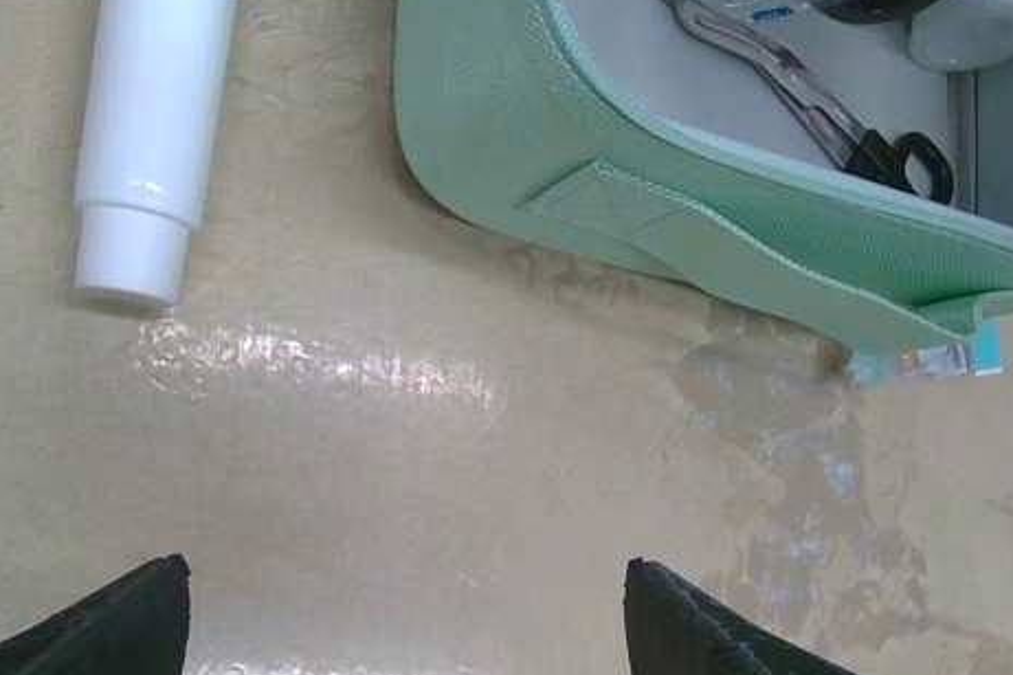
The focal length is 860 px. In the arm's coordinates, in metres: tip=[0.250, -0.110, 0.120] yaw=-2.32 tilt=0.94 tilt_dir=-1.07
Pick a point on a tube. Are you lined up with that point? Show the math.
Tube: at (159, 100)
Going straight down, the gripper lands at: (269, 530)
Offset right in the image ≈ -0.035 m
Offset up in the image ≈ 0.108 m
Image right, in the arm's axes = (cos(yaw), sin(yaw)) = (cos(-2.32), sin(-2.32)) = (-0.681, -0.732)
Image up, in the arm's axes = (-sin(yaw), cos(yaw)) = (0.732, -0.681)
Move = offset right × image right + offset up × image up = -0.035 × (-0.681, -0.732) + 0.108 × (0.732, -0.681) = (0.103, -0.048) m
Goal = tip + move = (0.250, -0.110) + (0.103, -0.048) = (0.353, -0.158) m
Distance to move = √(0.103² + (-0.048)²) = 0.114 m
Lined up (within 0.02 m)? 0.114 ≥ 0.02, so no
